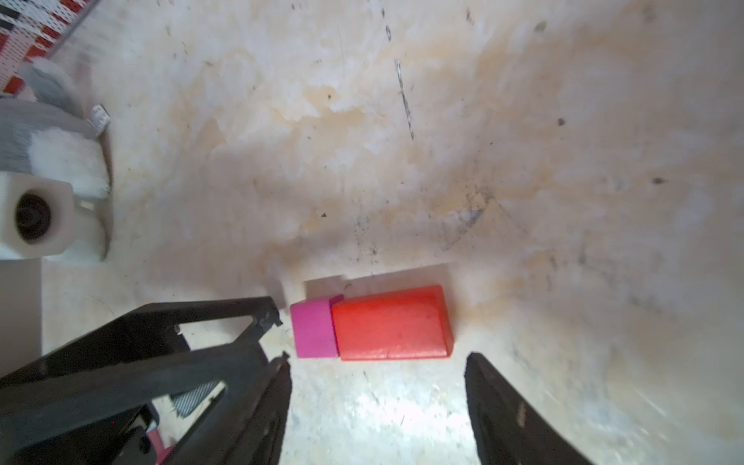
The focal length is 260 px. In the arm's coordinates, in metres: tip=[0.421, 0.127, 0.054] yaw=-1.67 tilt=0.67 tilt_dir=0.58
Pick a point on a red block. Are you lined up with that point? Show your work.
Red block: at (393, 325)
Going straight down, the gripper lands at: (406, 345)
Gap right in the picture ≈ -0.007 m
Gap up in the picture ≈ 0.008 m
Picture right, in the arm's axes = (cos(yaw), sin(yaw)) = (cos(-1.67), sin(-1.67)) = (-0.099, -0.995)
Picture up, in the arm's axes = (-sin(yaw), cos(yaw)) = (0.995, -0.099)
Move = gap right · picture right + gap up · picture up = -0.007 · (-0.099, -0.995) + 0.008 · (0.995, -0.099) = (0.009, 0.006) m
Goal = tip + move = (0.421, 0.127) + (0.009, 0.006) = (0.430, 0.133) m
Length of the move = √(0.009² + 0.006²) = 0.011 m
Lined up (within 0.02 m)? 0.011 < 0.02, so yes
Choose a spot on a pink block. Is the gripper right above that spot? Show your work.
Pink block: at (314, 331)
Going straight down, the gripper lands at: (406, 345)
Gap right in the picture ≈ -0.056 m
Gap up in the picture ≈ -0.003 m
Picture right, in the arm's axes = (cos(yaw), sin(yaw)) = (cos(-1.67), sin(-1.67)) = (-0.099, -0.995)
Picture up, in the arm's axes = (-sin(yaw), cos(yaw)) = (0.995, -0.099)
Move = gap right · picture right + gap up · picture up = -0.056 · (-0.099, -0.995) + (-0.003) · (0.995, -0.099) = (0.003, 0.056) m
Goal = tip + move = (0.421, 0.127) + (0.003, 0.056) = (0.424, 0.183) m
Length of the move = √(0.003² + 0.056²) = 0.056 m
Lined up (within 0.02 m)? 0.056 ≥ 0.02, so no
